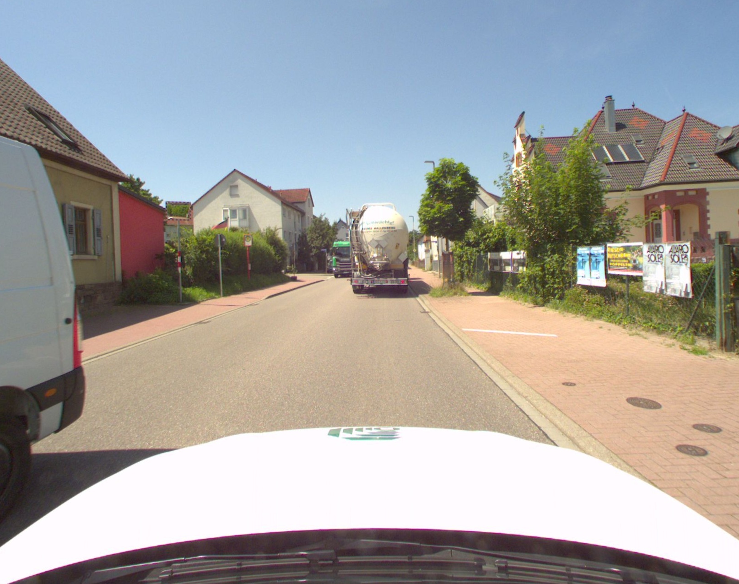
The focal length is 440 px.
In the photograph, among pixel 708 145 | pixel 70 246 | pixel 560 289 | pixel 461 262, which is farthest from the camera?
pixel 708 145

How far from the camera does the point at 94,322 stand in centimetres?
366

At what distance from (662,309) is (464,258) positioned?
536 inches

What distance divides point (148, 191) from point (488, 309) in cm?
5002

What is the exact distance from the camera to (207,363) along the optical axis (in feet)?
22.8

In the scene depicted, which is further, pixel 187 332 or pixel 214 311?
pixel 214 311

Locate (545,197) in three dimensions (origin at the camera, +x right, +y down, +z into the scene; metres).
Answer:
(4.45, -2.39, 11.29)

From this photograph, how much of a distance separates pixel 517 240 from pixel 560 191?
3073mm

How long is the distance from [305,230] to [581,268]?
5319 cm

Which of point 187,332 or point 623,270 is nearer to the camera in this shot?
point 623,270

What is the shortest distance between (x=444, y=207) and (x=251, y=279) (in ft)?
43.0

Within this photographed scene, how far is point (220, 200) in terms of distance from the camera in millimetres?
50534

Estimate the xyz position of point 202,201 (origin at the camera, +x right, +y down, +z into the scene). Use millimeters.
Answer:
(-19598, -10441, 50697)

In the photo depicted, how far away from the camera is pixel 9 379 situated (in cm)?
275

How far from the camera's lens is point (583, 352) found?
22.3 ft

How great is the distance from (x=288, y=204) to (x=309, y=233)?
13.2 ft

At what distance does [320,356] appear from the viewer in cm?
724

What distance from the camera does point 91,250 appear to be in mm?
3643

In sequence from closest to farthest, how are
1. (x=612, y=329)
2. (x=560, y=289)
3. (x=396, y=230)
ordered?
(x=612, y=329) < (x=560, y=289) < (x=396, y=230)

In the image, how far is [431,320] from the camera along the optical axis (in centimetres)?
1138

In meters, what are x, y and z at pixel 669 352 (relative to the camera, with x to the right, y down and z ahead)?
(4.25, 0.82, 6.52)

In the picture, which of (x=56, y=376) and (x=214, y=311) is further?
(x=214, y=311)

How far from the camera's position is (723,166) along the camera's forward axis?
28117 millimetres
